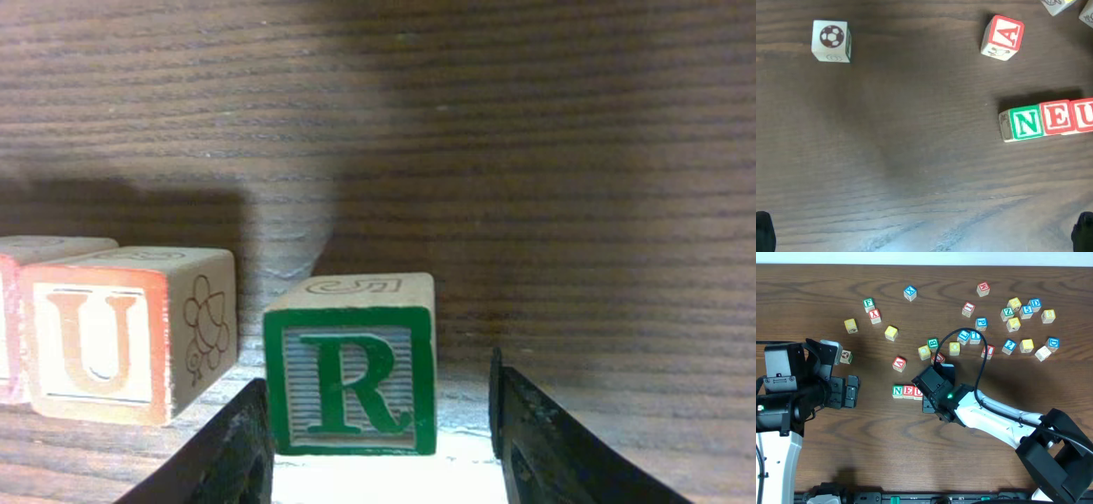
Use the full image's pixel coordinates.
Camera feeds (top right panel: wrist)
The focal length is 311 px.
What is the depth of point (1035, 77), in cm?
31.7
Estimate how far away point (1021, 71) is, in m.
0.316
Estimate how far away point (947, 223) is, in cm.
29.3
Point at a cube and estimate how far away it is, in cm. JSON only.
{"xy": [1003, 37], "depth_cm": 28.7}
